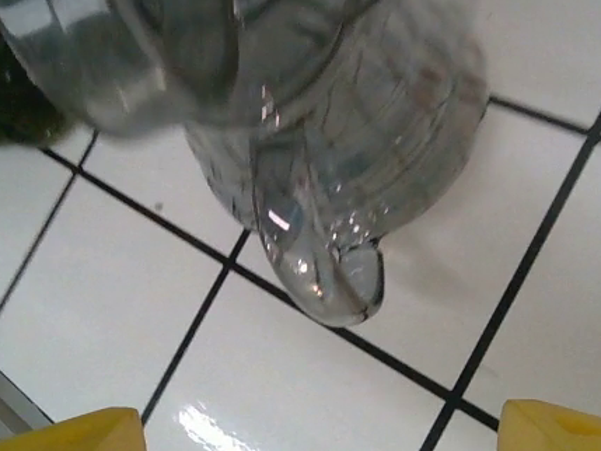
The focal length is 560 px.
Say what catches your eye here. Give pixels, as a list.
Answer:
- dripper (321, 98)

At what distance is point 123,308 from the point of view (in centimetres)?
23.7

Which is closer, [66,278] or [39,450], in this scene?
[39,450]

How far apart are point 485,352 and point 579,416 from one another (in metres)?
0.10

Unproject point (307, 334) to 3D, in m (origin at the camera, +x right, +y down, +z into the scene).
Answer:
(0.003, 0.040, 0.204)

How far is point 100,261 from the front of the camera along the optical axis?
0.814 ft

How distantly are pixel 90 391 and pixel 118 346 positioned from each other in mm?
23

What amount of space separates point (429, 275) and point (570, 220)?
0.162 ft

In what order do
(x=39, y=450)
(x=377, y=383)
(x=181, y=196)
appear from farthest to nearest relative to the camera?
(x=181, y=196), (x=377, y=383), (x=39, y=450)

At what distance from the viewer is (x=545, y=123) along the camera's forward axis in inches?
7.51

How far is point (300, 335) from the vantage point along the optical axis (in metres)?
0.20

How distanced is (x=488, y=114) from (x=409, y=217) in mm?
50

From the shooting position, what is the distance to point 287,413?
0.20m

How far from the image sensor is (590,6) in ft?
0.64

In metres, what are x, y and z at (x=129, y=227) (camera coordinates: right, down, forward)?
(-0.076, 0.001, 0.246)

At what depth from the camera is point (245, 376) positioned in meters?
0.21

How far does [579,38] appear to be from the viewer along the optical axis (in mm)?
193

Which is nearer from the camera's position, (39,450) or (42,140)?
(39,450)
